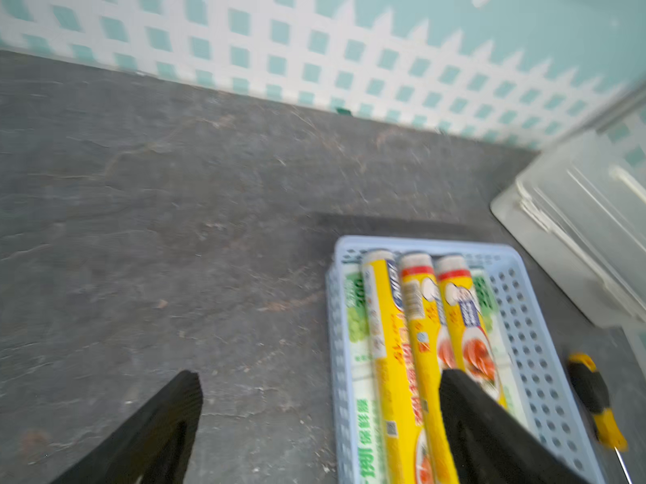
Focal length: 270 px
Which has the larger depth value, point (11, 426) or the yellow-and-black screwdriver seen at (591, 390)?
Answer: yellow-and-black screwdriver seen at (591, 390)
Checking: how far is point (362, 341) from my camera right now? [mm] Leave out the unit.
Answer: 302
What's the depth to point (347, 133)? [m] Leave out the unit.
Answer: 0.487
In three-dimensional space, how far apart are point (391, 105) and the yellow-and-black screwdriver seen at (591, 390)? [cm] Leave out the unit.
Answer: 51.7
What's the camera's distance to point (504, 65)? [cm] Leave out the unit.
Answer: 47.7
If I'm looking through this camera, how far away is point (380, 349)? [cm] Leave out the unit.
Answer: 28.2
